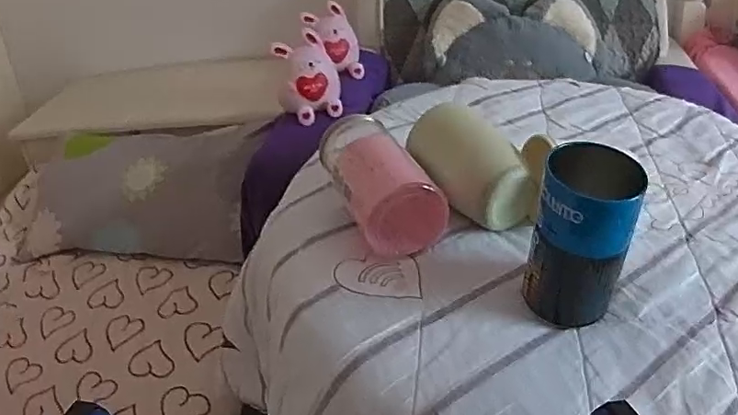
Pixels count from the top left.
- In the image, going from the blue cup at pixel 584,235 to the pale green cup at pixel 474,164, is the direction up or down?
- Up
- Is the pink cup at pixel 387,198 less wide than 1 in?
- No
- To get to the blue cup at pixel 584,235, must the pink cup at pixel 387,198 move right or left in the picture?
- Right
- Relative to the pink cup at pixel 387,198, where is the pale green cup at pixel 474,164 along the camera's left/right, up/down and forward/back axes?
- 2.8 in to the right, then 1.2 in up, then 1.1 in forward
